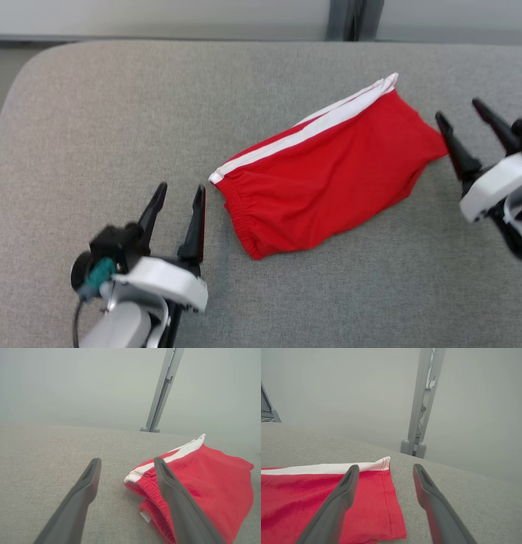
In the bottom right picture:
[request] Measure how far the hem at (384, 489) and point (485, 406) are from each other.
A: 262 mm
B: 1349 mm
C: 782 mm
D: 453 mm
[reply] D: 453 mm
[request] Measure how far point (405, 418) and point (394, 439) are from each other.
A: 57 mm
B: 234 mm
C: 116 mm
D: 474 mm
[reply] C: 116 mm
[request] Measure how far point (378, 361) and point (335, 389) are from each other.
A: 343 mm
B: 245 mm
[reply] B: 245 mm
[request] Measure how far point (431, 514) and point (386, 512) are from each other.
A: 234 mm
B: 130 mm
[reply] B: 130 mm
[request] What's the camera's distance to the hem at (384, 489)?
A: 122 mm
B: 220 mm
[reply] B: 220 mm
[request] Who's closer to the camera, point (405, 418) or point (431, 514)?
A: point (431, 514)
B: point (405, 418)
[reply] A: point (431, 514)
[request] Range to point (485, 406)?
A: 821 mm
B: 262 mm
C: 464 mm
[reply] C: 464 mm
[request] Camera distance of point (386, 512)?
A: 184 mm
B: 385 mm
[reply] A: 184 mm
